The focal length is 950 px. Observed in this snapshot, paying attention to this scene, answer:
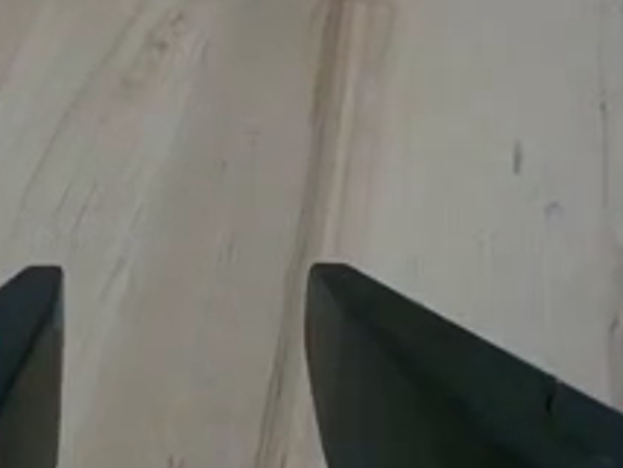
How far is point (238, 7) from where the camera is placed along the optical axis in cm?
23.3

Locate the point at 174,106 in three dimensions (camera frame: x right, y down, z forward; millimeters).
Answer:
(-31, -29, 212)

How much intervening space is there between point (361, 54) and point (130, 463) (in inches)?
4.39

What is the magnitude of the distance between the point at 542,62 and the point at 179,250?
96mm

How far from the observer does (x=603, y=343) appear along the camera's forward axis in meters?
0.18

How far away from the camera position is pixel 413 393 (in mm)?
83

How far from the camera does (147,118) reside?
0.21 meters

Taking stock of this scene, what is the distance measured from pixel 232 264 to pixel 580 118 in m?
0.08

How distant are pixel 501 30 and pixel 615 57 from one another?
0.03 metres

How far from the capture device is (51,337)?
0.286ft

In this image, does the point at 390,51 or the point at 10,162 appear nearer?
the point at 10,162

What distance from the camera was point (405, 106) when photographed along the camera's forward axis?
0.707 feet

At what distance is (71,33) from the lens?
225mm

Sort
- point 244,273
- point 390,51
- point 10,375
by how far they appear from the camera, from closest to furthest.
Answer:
1. point 10,375
2. point 244,273
3. point 390,51

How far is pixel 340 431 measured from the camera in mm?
100

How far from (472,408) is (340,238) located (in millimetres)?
117

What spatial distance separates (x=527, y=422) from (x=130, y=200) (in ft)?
0.44

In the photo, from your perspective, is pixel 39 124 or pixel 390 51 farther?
pixel 390 51

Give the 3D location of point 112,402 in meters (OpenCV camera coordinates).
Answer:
(-0.035, 0.030, 0.167)

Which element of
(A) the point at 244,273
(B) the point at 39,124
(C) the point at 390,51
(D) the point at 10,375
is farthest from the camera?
(C) the point at 390,51

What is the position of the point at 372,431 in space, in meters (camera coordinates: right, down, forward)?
(0.005, 0.018, 0.092)

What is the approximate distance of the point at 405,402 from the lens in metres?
0.09
